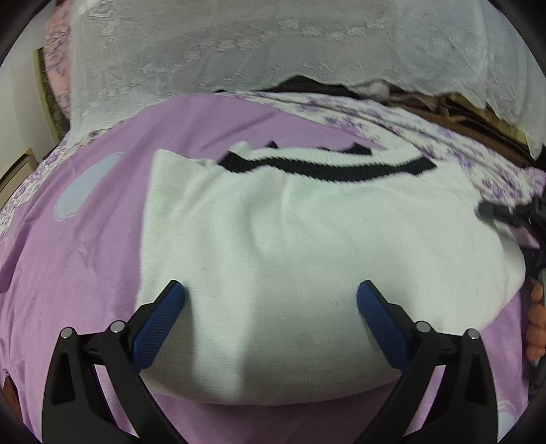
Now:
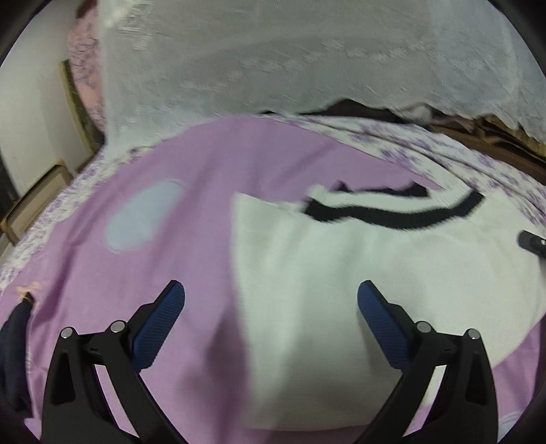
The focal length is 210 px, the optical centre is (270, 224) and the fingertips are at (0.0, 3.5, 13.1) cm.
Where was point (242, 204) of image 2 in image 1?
[161, 159]
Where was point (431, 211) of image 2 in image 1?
[369, 166]
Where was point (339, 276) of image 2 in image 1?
[247, 222]
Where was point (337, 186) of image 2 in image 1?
[266, 145]
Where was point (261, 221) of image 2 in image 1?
[176, 173]
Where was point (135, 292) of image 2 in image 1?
[66, 250]
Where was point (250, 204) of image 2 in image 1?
[169, 158]
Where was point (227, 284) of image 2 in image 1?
[138, 233]
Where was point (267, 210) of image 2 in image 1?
[182, 163]
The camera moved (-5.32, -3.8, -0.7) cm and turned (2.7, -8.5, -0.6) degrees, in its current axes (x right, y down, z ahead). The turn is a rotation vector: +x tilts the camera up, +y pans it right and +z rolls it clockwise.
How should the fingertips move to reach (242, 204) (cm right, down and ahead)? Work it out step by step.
Match in image 1: (161, 159)
Lens distortion: too large to triangulate
Depth by eye ≈ 20.3 cm
Right of the camera = (x − centre x) × depth ÷ focal length = (242 − 270) × 20.3 ÷ 210 = -2.7 cm
Down from the camera = (y − centre y) × depth ÷ focal length = (204 − 224) × 20.3 ÷ 210 = -1.9 cm
From the fingertips = (right, down, depth) − fingertips = (-2.7, -1.9, 20.3) − (0.0, 3.5, 13.1) = (-2.7, -5.4, 7.2) cm
If I closed now, would that point be between the fingertips? no
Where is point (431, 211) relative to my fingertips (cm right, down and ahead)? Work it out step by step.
Match in image 1: (369, 166)
Lens distortion: too large to triangulate
Depth by eye ≈ 20.0 cm
Right of the camera ≈ 19.6 cm
Down from the camera ≈ -1.7 cm
From the fingertips = (right, down, depth) − fingertips = (19.6, -1.7, 20.0) − (0.0, 3.5, 13.1) = (19.6, -5.2, 6.9) cm
If I closed now, would that point be between the fingertips? no
